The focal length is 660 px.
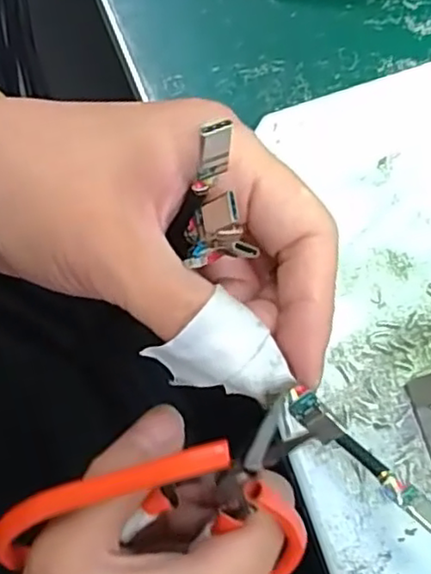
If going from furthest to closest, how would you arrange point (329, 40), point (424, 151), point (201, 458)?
point (329, 40)
point (424, 151)
point (201, 458)

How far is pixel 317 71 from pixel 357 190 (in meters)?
0.061

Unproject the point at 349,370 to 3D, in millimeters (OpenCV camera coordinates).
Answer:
(48, 31, 236)

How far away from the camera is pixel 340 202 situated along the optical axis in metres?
0.254

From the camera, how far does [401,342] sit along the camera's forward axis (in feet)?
0.784

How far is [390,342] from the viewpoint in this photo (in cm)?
23.9

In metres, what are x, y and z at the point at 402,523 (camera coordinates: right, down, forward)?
(0.064, 0.082, 0.223)

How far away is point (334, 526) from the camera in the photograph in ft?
0.728

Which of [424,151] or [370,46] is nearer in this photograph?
[424,151]

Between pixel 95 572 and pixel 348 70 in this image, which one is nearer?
pixel 95 572

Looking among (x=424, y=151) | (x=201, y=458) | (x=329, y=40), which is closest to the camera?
(x=201, y=458)

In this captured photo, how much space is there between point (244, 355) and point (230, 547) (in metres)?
0.060

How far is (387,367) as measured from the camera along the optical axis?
0.776 feet

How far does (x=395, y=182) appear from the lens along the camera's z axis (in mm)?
256

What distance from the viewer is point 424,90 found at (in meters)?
0.267

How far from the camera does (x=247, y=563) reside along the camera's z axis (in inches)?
6.99

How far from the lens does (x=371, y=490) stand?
8.89 inches

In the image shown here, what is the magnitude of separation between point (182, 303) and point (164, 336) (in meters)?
0.010

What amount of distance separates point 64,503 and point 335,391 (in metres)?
0.107

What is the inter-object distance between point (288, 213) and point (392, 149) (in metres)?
0.107

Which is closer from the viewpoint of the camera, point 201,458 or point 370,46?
point 201,458

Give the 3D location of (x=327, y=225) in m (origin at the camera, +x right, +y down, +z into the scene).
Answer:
(0.028, -0.015, 0.172)

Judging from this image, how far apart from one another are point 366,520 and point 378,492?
1.0cm
